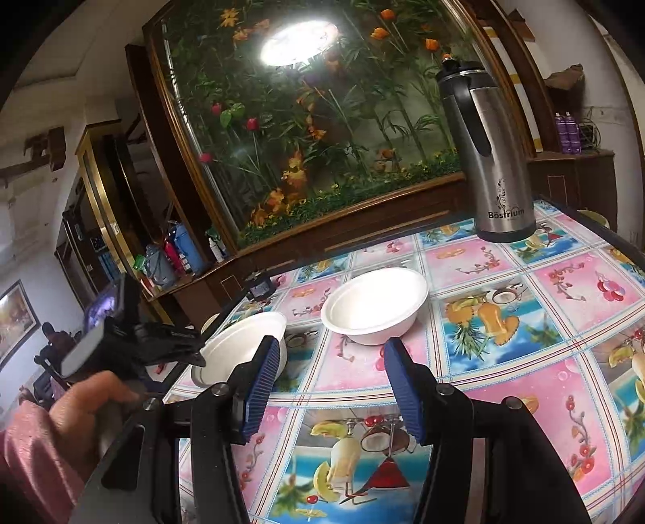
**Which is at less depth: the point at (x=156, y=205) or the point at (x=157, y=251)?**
the point at (x=157, y=251)

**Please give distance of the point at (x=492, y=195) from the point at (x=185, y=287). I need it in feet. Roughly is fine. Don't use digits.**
six feet

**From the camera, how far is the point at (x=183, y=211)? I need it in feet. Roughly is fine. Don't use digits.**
five feet

